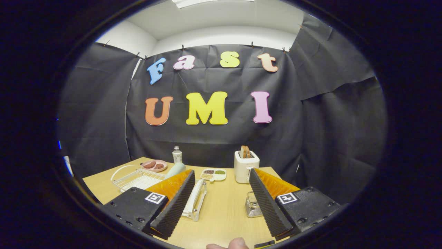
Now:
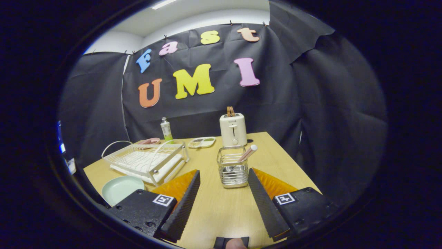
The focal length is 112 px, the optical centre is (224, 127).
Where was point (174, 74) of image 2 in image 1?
[187, 95]
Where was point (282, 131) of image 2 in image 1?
[283, 165]
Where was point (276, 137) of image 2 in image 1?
[277, 170]
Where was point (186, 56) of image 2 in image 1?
[203, 78]
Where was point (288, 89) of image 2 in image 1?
[295, 127]
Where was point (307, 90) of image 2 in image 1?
[312, 129]
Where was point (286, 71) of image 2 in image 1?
[297, 109]
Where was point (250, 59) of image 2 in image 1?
[267, 94]
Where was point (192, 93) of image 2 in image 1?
[204, 121]
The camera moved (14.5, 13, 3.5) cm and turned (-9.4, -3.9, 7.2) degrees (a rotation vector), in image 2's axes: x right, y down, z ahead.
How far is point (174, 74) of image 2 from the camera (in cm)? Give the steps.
In image 1: (187, 95)
Lens distortion: too large to triangulate
Depth by eye ≈ 80.6 cm
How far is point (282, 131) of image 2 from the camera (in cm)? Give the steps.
In image 1: (283, 165)
Lens distortion: too large to triangulate
Depth by eye ≈ 79.9 cm
